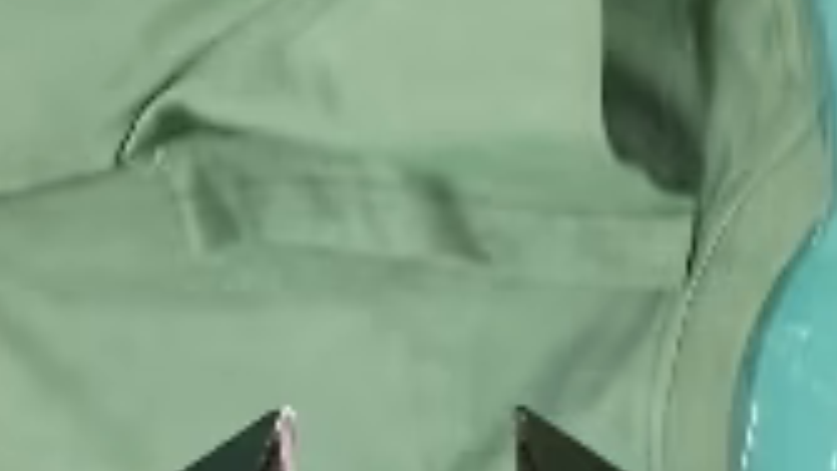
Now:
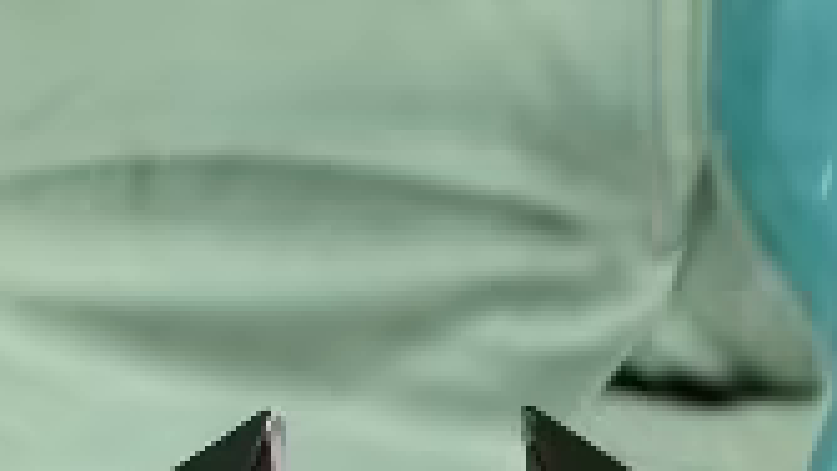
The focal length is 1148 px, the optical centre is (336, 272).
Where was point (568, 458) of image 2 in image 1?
on the gripper
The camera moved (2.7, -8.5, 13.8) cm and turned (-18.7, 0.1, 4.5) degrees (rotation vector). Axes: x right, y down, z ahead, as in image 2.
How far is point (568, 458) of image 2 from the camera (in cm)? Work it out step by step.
In image 1: it moves with the camera, so can't triangulate
Estimated depth ≈ 15.2 cm
